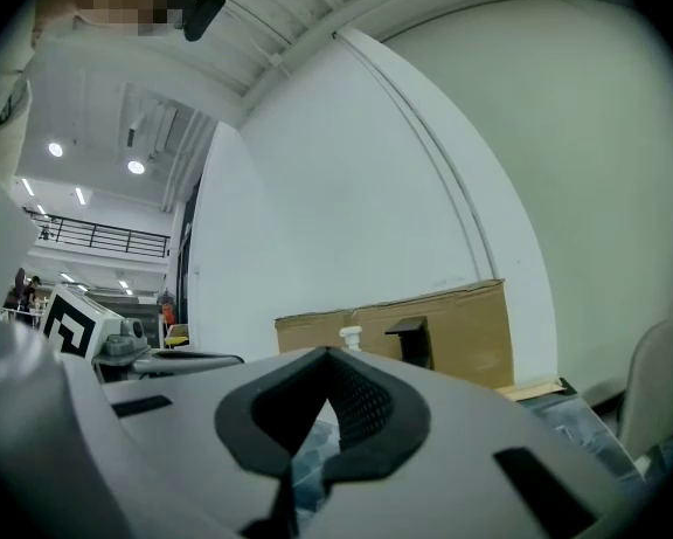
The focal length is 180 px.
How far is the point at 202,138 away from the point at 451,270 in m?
5.093

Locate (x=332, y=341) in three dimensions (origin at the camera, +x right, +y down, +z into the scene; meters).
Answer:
(-0.010, 0.180, 0.423)

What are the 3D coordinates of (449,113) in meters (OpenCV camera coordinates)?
(0.271, -0.368, 0.295)

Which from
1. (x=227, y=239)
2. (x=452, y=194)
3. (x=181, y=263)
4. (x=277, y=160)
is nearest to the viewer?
(x=452, y=194)

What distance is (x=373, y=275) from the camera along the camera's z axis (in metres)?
0.420

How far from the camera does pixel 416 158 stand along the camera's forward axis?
375 millimetres

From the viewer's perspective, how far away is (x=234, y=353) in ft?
2.680

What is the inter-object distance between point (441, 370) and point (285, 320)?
0.441 meters

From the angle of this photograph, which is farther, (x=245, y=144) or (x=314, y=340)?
(x=245, y=144)

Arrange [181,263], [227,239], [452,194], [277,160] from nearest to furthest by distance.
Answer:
[452,194] < [277,160] < [227,239] < [181,263]

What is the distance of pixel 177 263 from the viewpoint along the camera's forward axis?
398.3cm

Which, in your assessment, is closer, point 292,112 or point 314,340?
point 314,340

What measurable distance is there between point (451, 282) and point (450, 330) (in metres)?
0.095

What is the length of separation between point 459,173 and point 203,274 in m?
1.702

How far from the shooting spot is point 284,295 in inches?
23.74

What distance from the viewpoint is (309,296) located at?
1.746ft

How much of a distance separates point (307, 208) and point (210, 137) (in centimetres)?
448.8

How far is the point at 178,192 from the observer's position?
3953 millimetres

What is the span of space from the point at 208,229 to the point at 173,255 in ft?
14.444

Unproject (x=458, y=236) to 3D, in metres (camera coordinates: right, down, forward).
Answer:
(0.246, -0.065, 0.314)

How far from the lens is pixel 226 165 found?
131.9cm

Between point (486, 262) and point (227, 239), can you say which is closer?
point (486, 262)

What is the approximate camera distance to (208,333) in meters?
1.104
